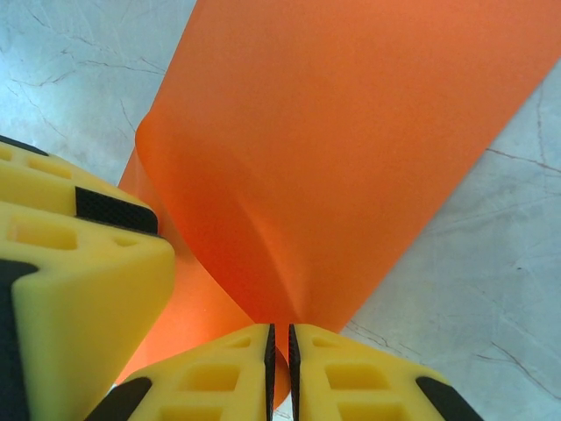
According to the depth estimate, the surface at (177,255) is 0.117 meters from the camera.
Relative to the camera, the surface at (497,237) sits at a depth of 0.085 meters.
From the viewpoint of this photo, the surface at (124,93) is 0.125 meters away.
